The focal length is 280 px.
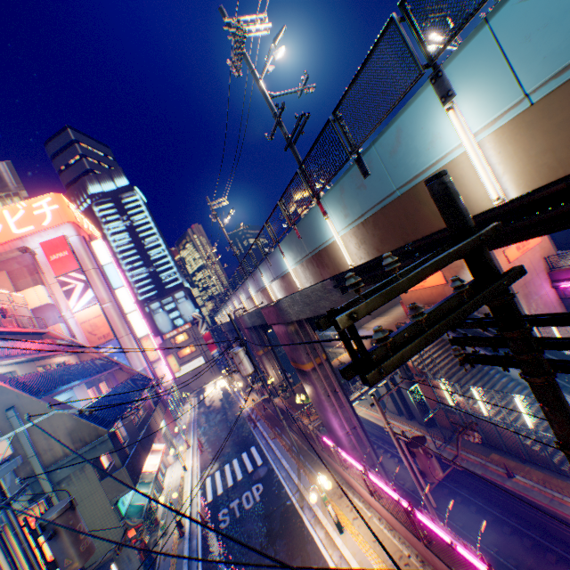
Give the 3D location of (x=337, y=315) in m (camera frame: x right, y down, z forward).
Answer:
(0.36, 0.21, 1.98)

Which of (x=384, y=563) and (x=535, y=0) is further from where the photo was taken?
(x=384, y=563)

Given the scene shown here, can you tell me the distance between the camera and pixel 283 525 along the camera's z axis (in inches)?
532

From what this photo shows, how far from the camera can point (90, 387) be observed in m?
23.2

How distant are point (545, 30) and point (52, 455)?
2103cm

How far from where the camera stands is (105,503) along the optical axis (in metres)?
14.0

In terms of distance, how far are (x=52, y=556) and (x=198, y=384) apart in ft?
167

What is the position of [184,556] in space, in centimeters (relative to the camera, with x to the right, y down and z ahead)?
(-186, 505, 530)

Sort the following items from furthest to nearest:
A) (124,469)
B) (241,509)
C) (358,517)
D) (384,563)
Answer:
(241,509), (124,469), (358,517), (384,563)

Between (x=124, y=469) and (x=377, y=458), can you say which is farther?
(x=377, y=458)

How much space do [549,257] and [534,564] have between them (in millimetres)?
20710

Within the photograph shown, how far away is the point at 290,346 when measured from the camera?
1805cm

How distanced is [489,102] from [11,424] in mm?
20714

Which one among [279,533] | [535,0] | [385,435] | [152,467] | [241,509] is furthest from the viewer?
[385,435]

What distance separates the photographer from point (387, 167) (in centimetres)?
661

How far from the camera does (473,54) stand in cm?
436

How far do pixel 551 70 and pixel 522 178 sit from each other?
140 cm

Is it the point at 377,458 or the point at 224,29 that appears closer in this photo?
the point at 224,29

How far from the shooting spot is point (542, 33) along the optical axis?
3.65 m

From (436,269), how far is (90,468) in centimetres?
1844

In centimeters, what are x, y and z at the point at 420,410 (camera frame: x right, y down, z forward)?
(1136, 1047, 2384)

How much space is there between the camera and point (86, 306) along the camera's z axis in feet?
108

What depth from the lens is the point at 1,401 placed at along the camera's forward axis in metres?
13.5
